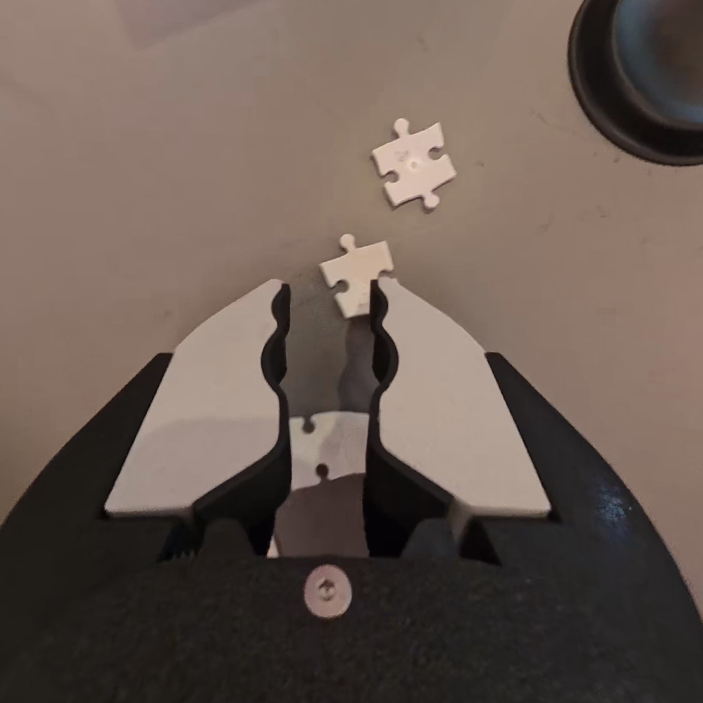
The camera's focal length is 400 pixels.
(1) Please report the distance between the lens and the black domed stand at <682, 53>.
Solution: 0.149m
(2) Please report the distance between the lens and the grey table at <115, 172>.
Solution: 0.155m
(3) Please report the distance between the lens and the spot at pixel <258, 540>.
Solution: 0.165m
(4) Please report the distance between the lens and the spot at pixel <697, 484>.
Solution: 0.173m
